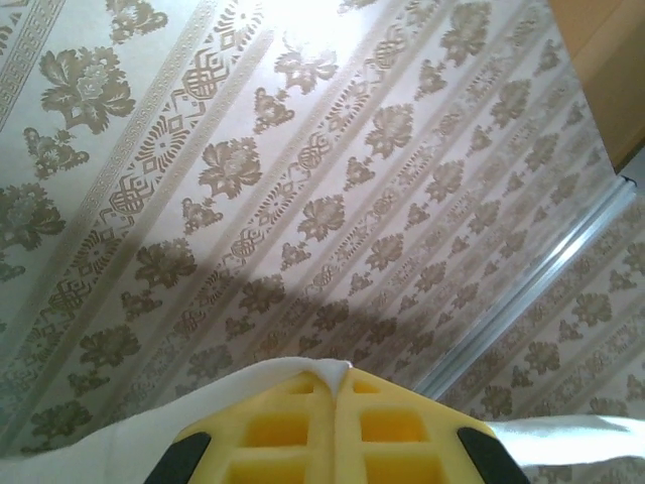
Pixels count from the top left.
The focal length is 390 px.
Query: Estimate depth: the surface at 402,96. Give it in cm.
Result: 45 cm.
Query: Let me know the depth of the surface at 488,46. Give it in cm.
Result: 47 cm.
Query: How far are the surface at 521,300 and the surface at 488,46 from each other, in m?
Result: 0.57 m.
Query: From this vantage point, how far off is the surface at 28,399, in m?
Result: 0.46 m.
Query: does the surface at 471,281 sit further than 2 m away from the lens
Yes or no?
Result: No.
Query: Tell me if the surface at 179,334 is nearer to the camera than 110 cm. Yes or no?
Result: Yes.
